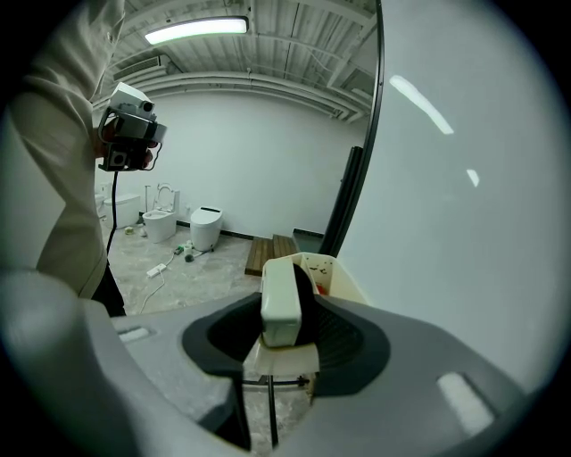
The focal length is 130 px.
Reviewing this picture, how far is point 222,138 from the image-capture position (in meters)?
1.84

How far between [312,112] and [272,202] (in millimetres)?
1692

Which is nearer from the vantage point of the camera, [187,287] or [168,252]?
[187,287]

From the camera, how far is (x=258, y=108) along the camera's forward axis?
174.1cm

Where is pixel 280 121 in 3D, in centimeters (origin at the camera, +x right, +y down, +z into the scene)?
(-10.8, -173.6, 184.8)

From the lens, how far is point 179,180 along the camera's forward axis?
194.5 centimetres

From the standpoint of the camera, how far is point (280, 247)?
1959 mm

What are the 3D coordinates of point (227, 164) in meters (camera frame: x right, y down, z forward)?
(-0.975, -1.053, 1.987)

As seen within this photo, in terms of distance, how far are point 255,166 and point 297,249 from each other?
147.5 centimetres

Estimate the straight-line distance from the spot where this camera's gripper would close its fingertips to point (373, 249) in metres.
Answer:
0.10

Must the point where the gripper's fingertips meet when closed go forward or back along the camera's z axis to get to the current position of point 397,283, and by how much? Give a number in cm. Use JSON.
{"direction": "back", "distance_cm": 2.5}

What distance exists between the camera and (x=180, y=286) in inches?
40.33

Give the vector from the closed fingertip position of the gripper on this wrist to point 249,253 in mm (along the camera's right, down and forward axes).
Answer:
(-510, 292, 1675)

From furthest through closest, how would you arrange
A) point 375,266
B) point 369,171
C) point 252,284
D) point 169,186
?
point 169,186 > point 252,284 > point 369,171 > point 375,266

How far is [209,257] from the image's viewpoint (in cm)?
158.7

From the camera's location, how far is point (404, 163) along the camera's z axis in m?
0.09

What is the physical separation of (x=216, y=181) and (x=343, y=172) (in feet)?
7.20

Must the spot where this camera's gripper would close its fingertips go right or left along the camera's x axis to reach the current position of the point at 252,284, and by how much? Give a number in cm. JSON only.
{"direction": "left", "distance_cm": 37.3}

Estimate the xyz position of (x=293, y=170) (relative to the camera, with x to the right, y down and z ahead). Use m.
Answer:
(0.096, -0.950, 2.109)

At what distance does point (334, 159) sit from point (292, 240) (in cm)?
159.0

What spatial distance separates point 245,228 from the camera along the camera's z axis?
234.6 cm

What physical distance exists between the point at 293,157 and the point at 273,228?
1.26 meters

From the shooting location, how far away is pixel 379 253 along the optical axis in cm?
10.8

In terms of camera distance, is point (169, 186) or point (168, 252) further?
point (169, 186)

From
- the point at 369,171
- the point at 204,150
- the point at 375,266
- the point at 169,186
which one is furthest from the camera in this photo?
the point at 204,150

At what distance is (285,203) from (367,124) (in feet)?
7.17
